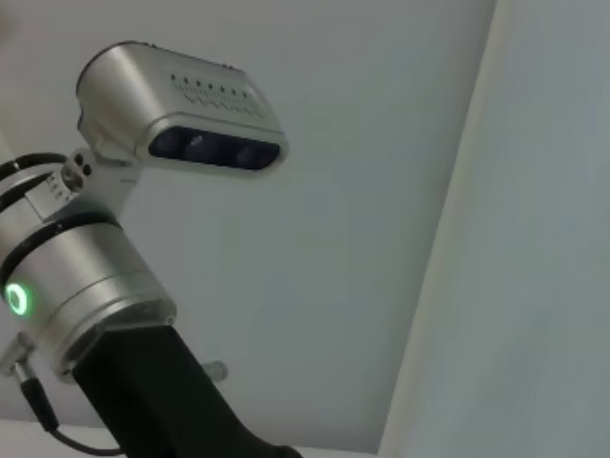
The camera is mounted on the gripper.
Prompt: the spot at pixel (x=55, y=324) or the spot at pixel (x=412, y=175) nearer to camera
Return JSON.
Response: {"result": "spot at pixel (x=55, y=324)"}

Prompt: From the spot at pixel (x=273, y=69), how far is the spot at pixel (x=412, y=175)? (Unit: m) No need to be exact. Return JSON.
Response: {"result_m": 0.14}

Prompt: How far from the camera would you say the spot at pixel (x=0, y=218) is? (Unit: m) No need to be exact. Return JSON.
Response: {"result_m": 0.42}

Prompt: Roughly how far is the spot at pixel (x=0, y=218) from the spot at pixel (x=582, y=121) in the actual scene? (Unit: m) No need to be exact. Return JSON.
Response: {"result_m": 0.45}

